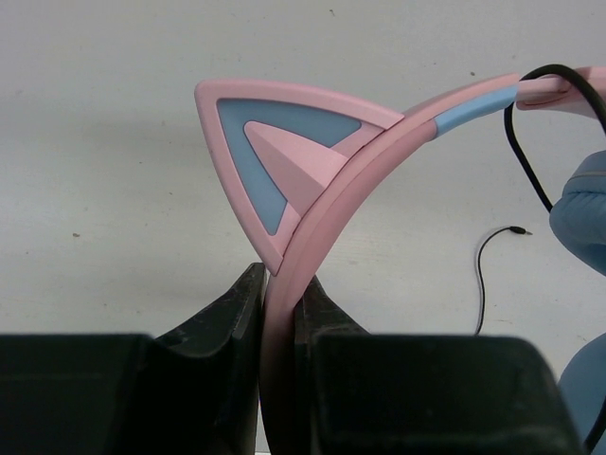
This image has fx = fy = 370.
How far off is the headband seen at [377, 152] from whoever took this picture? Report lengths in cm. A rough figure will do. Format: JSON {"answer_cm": 10}
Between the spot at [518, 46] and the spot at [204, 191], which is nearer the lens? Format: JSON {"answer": "spot at [204, 191]"}
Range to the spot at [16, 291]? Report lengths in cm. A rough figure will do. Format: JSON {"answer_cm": 37}
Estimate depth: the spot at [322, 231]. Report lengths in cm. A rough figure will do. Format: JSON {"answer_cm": 10}
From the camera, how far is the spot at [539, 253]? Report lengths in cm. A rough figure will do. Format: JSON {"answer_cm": 48}
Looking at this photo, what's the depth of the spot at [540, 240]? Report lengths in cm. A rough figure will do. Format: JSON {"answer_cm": 48}
